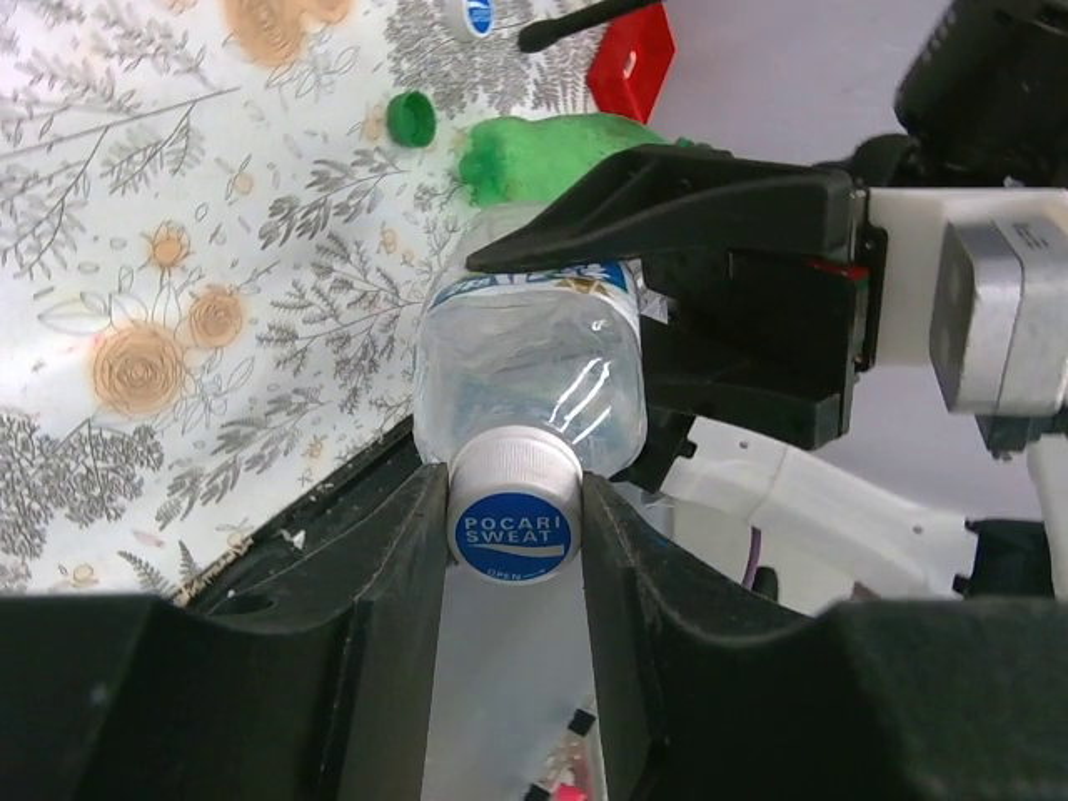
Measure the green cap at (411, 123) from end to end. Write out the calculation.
Actual size: about 3.0 cm
Edges: (411, 92), (411, 147)
Size in the image = 147 - 92 = 55 px
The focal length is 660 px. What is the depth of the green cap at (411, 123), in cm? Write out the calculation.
Depth = focal length * actual size / size in the image = 660 * 3.0 / 55 = 36.0 cm
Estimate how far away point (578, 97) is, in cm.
53.2
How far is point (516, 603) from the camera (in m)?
0.616
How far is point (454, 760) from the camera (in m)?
0.579
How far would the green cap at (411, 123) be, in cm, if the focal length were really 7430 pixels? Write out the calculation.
Depth = focal length * actual size / size in the image = 7430 * 3.0 / 55 = 405.3 cm
